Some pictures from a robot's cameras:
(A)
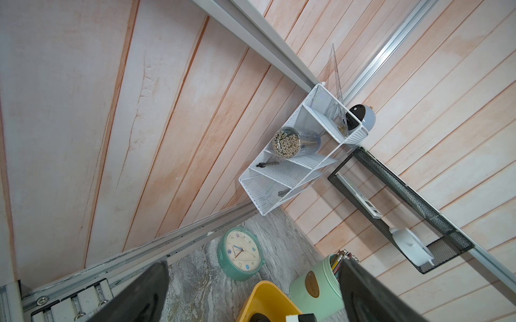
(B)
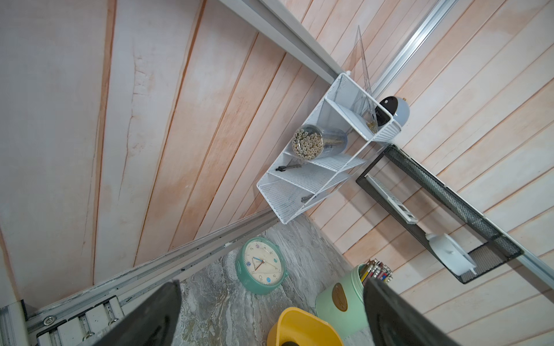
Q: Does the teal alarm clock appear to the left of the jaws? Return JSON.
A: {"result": true}
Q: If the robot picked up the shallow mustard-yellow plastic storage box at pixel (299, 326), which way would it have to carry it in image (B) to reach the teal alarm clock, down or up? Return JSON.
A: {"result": "up"}
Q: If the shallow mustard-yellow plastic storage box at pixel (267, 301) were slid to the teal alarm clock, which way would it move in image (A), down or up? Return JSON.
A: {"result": "up"}
